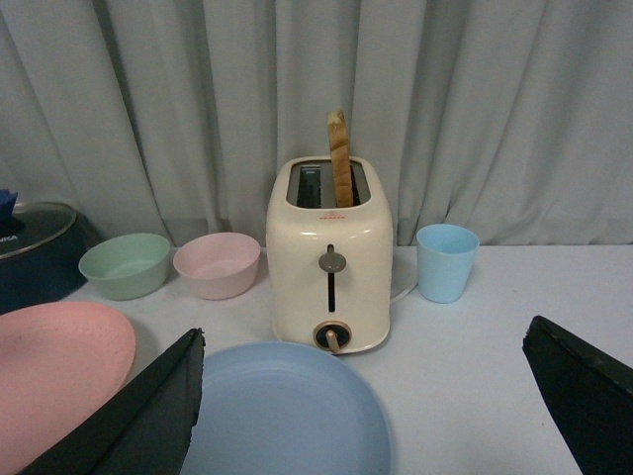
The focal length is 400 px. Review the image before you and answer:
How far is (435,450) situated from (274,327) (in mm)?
200

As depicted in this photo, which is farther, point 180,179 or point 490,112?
point 180,179

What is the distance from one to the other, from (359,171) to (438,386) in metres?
0.258

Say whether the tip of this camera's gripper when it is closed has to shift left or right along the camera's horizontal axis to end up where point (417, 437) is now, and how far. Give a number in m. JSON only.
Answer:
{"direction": "right", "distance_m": 0.083}

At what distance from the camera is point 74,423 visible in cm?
35.9

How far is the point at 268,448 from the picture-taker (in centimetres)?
33.7

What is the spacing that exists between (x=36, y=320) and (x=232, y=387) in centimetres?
26.2

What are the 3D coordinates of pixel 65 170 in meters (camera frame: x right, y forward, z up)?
(-0.351, 0.545, 0.100)

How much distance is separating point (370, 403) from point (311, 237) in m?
0.158

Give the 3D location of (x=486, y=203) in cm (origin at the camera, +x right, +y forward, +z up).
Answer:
(24.5, 56.8, 5.6)

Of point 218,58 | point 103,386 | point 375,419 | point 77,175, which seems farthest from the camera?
point 77,175

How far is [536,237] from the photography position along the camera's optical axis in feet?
2.030

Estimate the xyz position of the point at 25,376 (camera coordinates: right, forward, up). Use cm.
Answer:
(-30.6, 40.8, -14.1)

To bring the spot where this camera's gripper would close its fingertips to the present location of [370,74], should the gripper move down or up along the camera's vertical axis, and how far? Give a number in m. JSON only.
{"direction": "up", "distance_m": 0.219}

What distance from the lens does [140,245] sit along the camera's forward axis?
58.3cm

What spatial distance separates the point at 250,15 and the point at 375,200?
245 mm

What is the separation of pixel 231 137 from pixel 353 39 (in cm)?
18.9

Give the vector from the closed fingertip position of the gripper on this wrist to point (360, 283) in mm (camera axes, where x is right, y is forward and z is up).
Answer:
(33, 274, -17)

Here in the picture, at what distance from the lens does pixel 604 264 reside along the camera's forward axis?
578mm

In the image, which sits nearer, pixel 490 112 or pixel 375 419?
pixel 375 419

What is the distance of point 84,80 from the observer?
467mm

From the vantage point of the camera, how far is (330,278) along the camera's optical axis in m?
0.366

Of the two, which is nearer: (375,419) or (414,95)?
(375,419)

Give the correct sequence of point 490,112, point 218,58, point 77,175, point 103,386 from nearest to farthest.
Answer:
point 103,386 < point 218,58 < point 490,112 < point 77,175

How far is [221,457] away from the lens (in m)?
0.332

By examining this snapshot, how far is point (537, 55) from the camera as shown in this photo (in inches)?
17.90

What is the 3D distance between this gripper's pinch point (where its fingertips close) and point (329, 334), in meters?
0.295
